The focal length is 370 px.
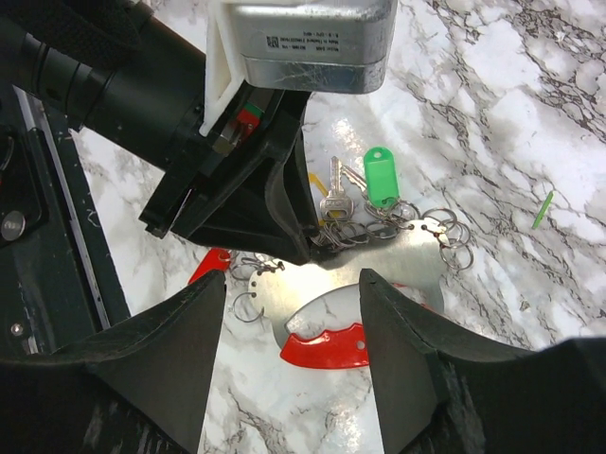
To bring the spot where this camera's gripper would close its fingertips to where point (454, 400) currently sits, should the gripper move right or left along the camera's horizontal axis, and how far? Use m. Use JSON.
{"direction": "right", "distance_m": 0.028}

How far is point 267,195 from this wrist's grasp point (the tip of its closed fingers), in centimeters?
3.7

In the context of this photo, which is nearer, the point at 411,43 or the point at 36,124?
the point at 411,43

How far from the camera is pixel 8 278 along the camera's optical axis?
359 mm

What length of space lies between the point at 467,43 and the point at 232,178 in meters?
0.233

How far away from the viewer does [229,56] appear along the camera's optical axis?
0.112 m

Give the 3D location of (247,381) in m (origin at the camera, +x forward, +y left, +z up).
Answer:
(0.279, 0.044, -0.115)

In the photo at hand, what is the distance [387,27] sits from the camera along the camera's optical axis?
0.319 feet

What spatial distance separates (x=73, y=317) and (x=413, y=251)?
0.303 metres

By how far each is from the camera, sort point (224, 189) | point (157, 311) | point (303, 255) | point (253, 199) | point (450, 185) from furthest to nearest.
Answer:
point (450, 185) > point (303, 255) > point (253, 199) > point (224, 189) > point (157, 311)

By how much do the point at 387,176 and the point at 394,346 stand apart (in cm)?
19.9

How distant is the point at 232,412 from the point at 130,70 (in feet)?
0.794

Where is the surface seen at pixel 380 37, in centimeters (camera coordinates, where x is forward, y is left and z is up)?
(9.7, -2.0, 5.0)

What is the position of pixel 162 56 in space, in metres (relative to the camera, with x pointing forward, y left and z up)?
(0.144, 0.056, 0.068)

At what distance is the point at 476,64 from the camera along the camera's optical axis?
276 mm

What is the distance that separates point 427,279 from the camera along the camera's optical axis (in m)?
0.258

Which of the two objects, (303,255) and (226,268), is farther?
(226,268)

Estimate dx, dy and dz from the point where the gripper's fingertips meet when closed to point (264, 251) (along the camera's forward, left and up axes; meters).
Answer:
(0.073, 0.018, 0.006)

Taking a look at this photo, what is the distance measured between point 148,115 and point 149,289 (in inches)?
8.25

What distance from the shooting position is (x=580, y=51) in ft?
0.846

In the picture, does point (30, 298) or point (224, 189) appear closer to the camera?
point (224, 189)

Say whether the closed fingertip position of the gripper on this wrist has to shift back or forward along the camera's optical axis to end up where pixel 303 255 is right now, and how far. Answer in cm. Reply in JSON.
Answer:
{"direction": "forward", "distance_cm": 8.0}

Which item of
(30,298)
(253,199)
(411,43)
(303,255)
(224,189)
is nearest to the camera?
(224,189)

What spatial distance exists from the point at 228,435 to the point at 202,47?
1.108 ft

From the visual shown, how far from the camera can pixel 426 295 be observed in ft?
0.841

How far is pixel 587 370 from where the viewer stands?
0.033 meters

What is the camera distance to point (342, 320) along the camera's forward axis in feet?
0.881
